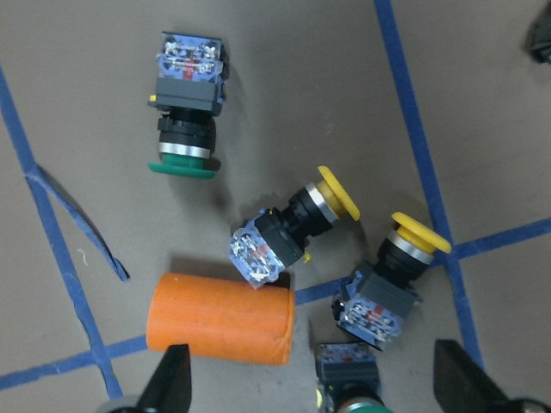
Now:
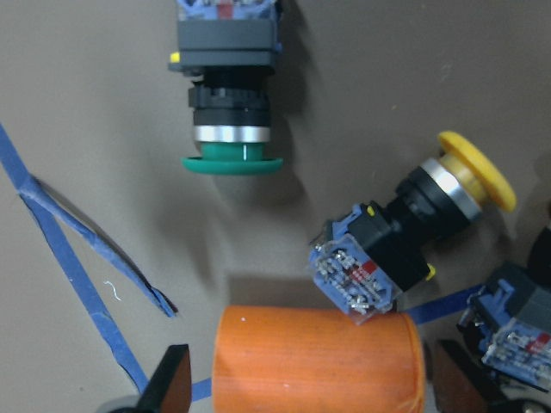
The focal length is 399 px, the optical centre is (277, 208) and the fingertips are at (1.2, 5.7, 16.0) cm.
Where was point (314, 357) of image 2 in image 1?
[221, 306]
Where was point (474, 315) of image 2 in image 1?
[341, 297]
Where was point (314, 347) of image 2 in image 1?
[222, 299]
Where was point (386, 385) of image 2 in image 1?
[266, 328]
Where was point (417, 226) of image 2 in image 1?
[297, 224]
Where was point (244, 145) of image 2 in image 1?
[190, 158]
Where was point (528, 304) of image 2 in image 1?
[366, 283]
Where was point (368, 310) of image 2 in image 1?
[262, 279]
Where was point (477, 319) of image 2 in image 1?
[343, 300]
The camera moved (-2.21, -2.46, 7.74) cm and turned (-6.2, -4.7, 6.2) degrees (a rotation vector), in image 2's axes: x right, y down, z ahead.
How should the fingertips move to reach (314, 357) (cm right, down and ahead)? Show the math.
Same point in image 1: (221, 306)
Lens distortion: small
Without the rotation = (221, 306) rotated by (6.2, 4.7, -6.2) degrees = (263, 264)
Shift in y = 264 - 357 = -93 px
Pixels from centre = 264 - 208 = 56 px
Depth = (focal length · move down - pixels from centre · move ahead) / shift = (399 · (-2.46) - 56 · 7.74) / (-93) = (-981.54 - 433.44) / (-93) = -1414.98 / (-93) = 15.2 cm
Right of the camera = (x - centre x) · depth / focal length = (314 - 277) · 15.2 / 399 = 1.4 cm
Down from the camera = (y - centre y) · depth / focal length = (357 - 208) · 15.2 / 399 = 5.7 cm
From the fingertips = (right, down, depth) - fingertips = (1.4, 5.7, 15.2) - (1.2, 5.7, 16.0) = (0.2, 0.0, -0.8) cm
Would the fingertips close on that exact spot? yes
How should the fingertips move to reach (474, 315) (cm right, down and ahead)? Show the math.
Same point in image 1: (341, 297)
Lens distortion: small
Without the rotation = (341, 297) rotated by (6.2, 4.7, -6.2) degrees = (381, 245)
Shift in x = 381 - 474 = -93 px
Pixels from centre = 381 - 277 = 104 px
Depth = (focal length · move right - pixels from centre · move ahead) / shift = (399 · (-2.21) - 104 · 7.74) / (-93) = (-881.79 - 804.96) / (-93) = -1686.75 / (-93) = 18.1 cm
Right of the camera = (x - centre x) · depth / focal length = (474 - 277) · 18.1 / 399 = 8.9 cm
Down from the camera = (y - centre y) · depth / focal length = (315 - 208) · 18.1 / 399 = 4.9 cm
From the fingertips = (right, down, depth) - fingertips = (8.9, 4.9, 18.1) - (1.2, 5.7, 16.0) = (7.7, -0.8, 2.1) cm
Would the fingertips close on that exact spot? no
